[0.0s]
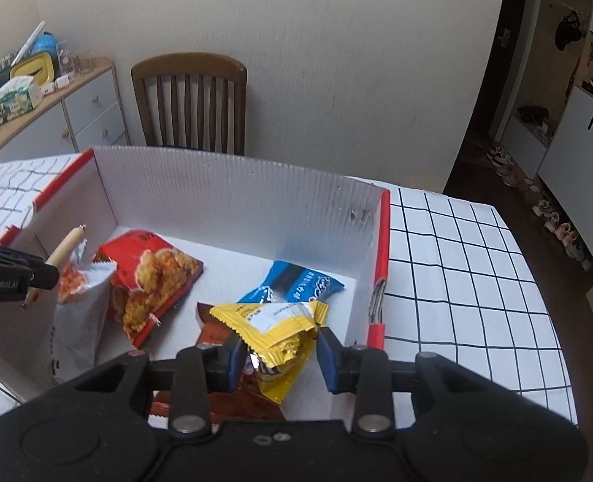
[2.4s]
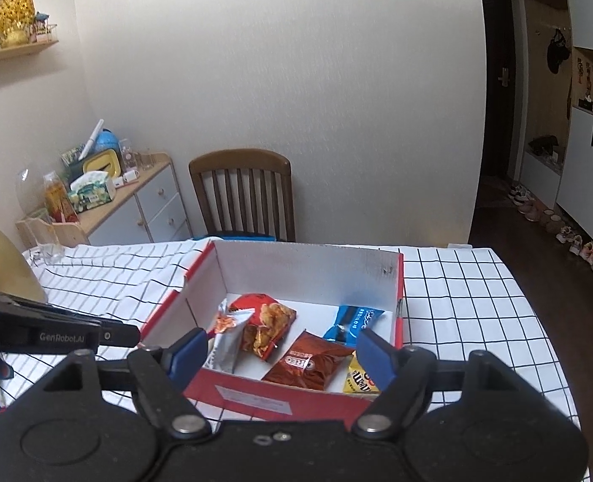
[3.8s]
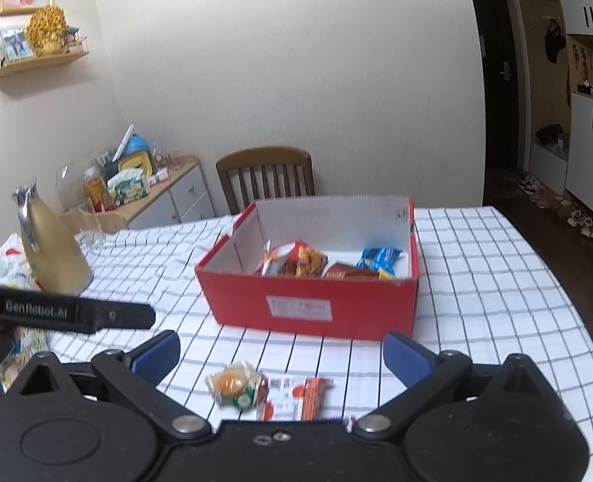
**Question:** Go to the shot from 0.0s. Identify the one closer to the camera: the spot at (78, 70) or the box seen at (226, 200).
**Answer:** box seen at (226, 200)

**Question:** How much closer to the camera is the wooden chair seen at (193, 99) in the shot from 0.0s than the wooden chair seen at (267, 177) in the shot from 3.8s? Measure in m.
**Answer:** 0.386

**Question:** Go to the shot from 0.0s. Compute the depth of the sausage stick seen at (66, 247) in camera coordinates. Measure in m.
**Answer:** 0.191

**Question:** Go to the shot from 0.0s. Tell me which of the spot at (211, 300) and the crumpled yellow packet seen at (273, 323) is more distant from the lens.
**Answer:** spot at (211, 300)

